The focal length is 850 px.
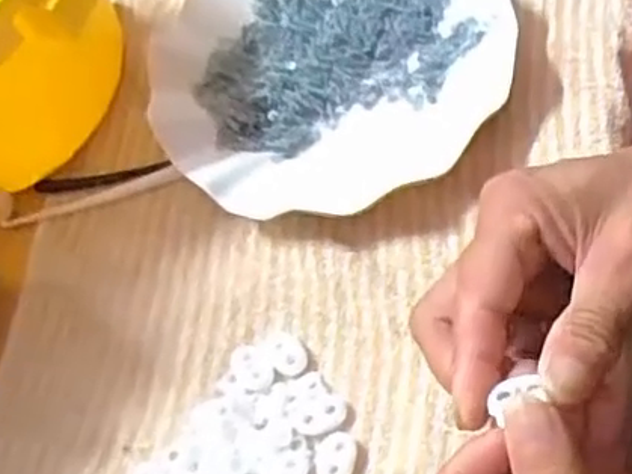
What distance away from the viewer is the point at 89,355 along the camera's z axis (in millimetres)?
429

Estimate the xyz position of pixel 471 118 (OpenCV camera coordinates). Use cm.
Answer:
(7.6, -5.8, 41.7)

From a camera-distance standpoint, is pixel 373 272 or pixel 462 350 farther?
pixel 373 272

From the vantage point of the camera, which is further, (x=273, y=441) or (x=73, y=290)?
(x=73, y=290)

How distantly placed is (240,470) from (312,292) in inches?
3.48

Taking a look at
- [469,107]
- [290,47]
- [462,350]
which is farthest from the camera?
[290,47]

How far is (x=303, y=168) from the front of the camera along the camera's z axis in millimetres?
436

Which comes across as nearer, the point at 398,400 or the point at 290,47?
the point at 398,400

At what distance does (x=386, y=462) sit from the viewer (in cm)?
35.8

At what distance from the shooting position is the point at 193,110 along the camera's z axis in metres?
0.461

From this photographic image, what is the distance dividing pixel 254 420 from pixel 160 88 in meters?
0.184

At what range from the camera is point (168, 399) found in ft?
1.331

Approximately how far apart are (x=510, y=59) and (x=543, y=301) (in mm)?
155

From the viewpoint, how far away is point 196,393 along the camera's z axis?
40.1 cm

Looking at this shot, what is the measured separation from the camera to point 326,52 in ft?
1.522

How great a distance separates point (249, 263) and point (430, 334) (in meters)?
0.138

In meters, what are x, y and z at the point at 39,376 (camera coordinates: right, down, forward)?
(-0.122, 0.065, 0.429)

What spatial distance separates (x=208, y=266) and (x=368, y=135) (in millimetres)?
101

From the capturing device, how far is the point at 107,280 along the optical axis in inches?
17.70

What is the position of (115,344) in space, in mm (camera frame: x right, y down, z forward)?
(-89, 51, 428)

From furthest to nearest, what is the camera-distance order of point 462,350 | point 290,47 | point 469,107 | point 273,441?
point 290,47
point 469,107
point 273,441
point 462,350

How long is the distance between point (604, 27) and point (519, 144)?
0.085 m

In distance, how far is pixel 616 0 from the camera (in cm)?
44.3
